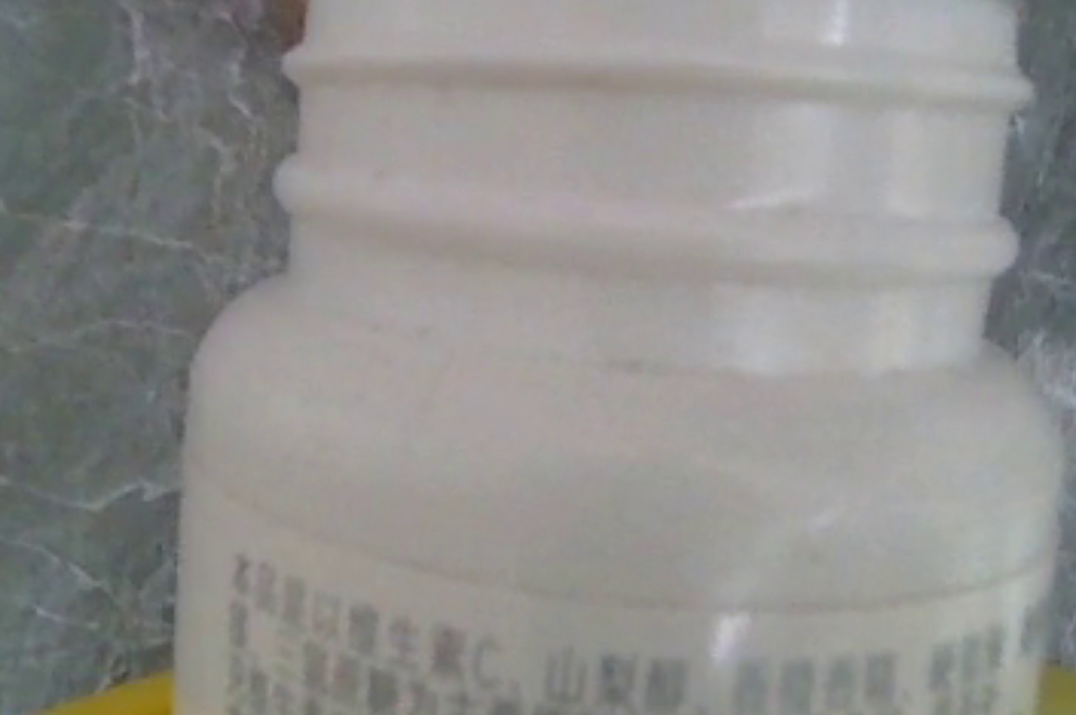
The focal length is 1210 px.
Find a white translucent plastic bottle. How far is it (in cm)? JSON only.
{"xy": [622, 481], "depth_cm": 4.9}
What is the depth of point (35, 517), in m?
0.136
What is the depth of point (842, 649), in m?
0.050
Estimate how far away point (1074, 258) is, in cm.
16.2
